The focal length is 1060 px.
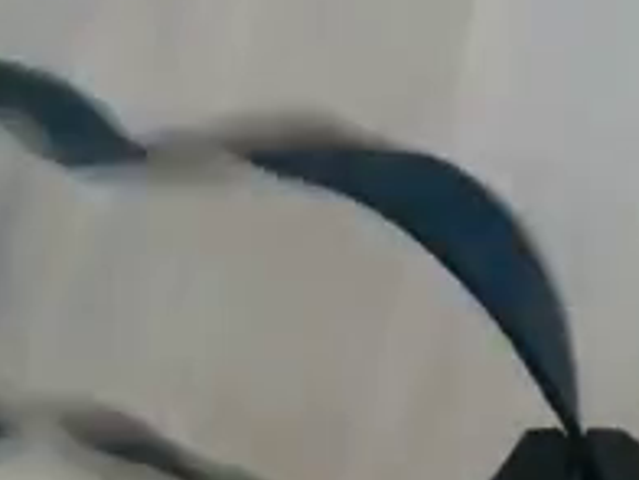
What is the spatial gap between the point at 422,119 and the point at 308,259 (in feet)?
0.095

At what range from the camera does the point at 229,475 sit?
172 mm

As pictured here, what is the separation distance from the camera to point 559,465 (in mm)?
93

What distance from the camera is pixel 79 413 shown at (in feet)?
0.576

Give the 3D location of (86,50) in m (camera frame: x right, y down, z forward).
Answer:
(-0.037, -0.030, 0.179)

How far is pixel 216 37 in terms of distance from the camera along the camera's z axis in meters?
0.176

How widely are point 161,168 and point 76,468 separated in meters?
0.050

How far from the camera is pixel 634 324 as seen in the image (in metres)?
0.164

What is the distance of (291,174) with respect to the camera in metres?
0.173

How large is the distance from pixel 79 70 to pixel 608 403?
0.330 feet

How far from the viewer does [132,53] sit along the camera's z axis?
0.582ft

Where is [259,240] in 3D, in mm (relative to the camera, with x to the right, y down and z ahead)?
(-9, 0, 173)

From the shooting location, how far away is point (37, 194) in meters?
0.178

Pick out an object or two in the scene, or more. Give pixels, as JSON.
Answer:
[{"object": "dark rubber band", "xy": [73, 302]}]
